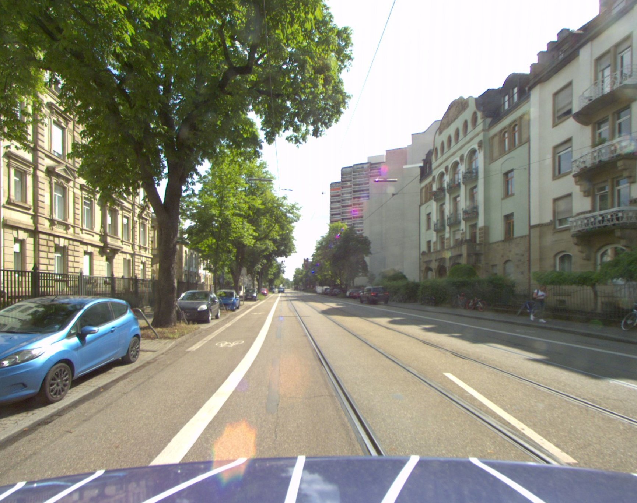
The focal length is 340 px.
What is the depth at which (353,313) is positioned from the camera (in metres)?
20.8

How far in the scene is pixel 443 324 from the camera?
584 inches

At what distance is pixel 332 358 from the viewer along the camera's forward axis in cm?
766

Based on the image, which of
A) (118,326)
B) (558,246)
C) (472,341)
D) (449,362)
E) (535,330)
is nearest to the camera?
(118,326)

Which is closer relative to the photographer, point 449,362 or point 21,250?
point 449,362

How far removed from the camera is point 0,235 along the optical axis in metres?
16.1

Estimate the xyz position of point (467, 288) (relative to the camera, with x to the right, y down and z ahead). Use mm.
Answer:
(10475, 2754, 24111)

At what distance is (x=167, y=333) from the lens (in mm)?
10347

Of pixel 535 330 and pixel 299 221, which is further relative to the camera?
pixel 299 221

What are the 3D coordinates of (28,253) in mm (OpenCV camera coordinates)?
(-16026, 136, 17800)

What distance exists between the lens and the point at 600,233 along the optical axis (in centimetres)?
1866

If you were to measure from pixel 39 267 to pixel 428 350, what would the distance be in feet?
69.3

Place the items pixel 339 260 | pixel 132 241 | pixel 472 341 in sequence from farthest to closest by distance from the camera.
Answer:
pixel 339 260 > pixel 132 241 > pixel 472 341

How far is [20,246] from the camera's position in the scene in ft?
57.5

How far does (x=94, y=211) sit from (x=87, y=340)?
2382 centimetres

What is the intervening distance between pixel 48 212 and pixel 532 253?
3185 centimetres

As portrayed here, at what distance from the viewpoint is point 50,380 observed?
14.2 ft

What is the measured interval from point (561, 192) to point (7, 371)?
28.0 m

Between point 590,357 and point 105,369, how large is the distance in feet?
34.9

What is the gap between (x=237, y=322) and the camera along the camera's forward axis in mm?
16241

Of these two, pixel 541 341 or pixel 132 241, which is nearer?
pixel 541 341

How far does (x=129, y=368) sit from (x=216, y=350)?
2.54 m

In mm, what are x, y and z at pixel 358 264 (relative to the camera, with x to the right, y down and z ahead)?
(6920, 2488, 60022)
